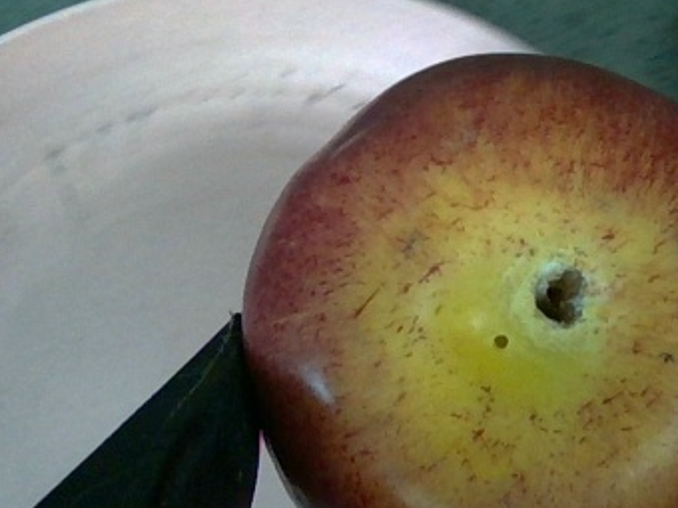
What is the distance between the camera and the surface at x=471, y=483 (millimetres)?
80 mm.
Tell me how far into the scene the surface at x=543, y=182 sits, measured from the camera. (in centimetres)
8.5 cm.
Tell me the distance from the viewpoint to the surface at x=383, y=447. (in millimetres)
83 mm.
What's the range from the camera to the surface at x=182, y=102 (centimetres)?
21.7 cm.
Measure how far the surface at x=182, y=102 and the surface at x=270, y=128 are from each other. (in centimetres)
2.4 cm.
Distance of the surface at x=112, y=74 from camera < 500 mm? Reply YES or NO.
YES.
